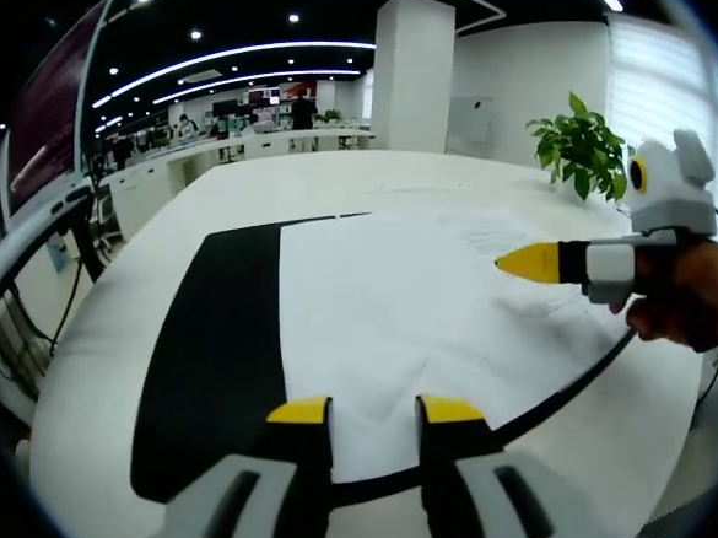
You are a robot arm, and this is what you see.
Question: depth from camera for the spot at pixel column 351, row 319
[cm] Reply in plain English.
Answer: It's 17.9 cm away.

Question: The spot at pixel column 432, row 279 is how far from the camera, in cm? Reply in plain English.
Answer: I'd say 21.5 cm.

Question: What's the length of the vector from the spot at pixel column 351, row 319 to the spot at pixel column 444, row 140, in cm? Reply in plain English.
Answer: The distance is about 315.5 cm.

Question: At what distance from the camera does the spot at pixel column 367, row 167 appear, in cm? Reply in plain English.
Answer: That's 65.9 cm.

Question: Estimate depth: the spot at pixel column 379, row 191. [cm] Reply in plain English.
Answer: Estimated at 46.2 cm.

Question: Which of the spot at pixel column 300, row 111 and the spot at pixel column 444, row 140 is at the greater distance from the camera? Reply in plain English.
Answer: The spot at pixel column 300, row 111 is the more distant one.

Question: Find the real distance, not the image one, between the spot at pixel column 300, row 111 and the spot at pixel column 333, row 448. [cm] Reply in plain English.
Answer: Roughly 469.4 cm.

